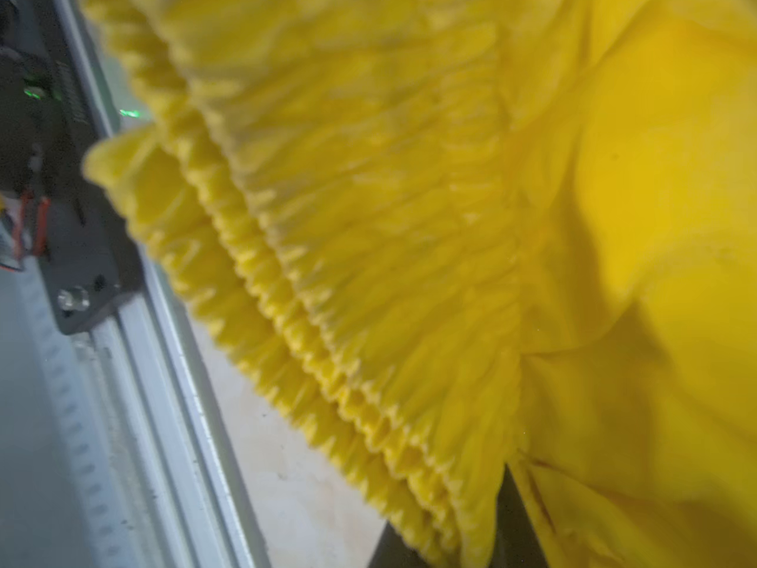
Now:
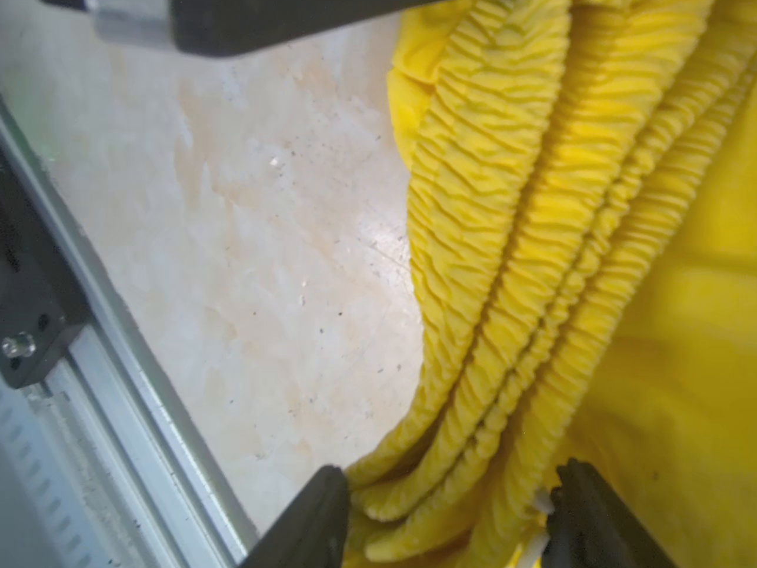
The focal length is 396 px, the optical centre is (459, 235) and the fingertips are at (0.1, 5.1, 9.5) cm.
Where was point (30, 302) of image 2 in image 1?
[91, 259]
